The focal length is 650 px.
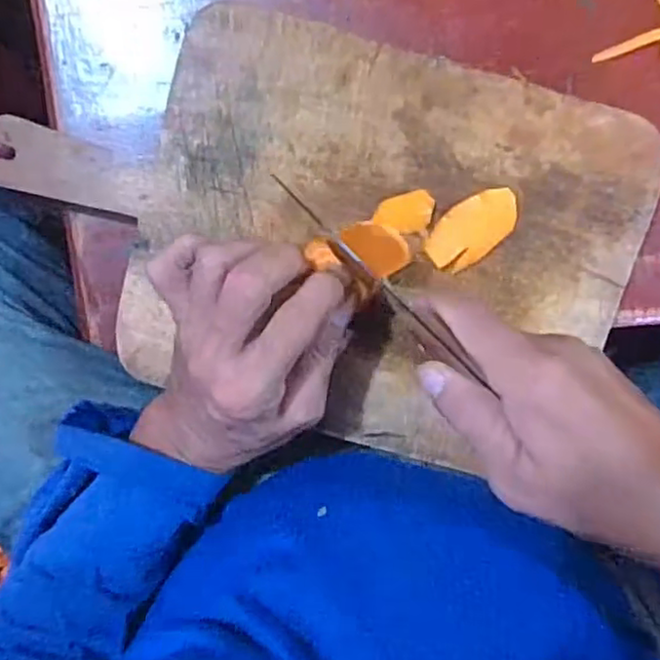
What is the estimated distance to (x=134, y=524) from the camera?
372 mm

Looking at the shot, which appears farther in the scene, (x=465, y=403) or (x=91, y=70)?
(x=91, y=70)

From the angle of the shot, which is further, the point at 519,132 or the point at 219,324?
the point at 519,132

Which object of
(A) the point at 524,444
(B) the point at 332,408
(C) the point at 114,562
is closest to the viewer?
(A) the point at 524,444

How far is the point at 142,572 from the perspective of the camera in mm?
370

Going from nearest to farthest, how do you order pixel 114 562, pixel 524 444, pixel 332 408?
1. pixel 524 444
2. pixel 114 562
3. pixel 332 408

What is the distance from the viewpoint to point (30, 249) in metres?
0.447

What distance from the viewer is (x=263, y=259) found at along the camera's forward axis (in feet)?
1.007

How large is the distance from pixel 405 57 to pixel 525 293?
0.514 feet

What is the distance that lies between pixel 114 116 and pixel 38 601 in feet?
0.953

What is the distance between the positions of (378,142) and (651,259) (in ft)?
0.634

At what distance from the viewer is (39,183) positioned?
15.37 inches

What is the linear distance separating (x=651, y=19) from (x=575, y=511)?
306 mm

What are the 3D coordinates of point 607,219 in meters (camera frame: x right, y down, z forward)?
(0.165, -0.065, 0.393)

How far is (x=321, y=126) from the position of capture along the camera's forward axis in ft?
1.266

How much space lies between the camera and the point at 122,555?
0.369m

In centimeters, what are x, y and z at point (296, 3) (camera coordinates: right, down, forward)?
(-2.0, -19.7, 39.8)

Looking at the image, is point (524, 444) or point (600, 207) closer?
point (524, 444)

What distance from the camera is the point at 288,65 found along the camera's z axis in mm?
381

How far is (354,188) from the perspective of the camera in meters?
0.392

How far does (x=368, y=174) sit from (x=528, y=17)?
0.139 metres

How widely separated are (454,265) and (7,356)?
0.275m

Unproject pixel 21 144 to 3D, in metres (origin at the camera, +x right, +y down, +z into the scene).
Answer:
(-0.187, -0.112, 0.394)
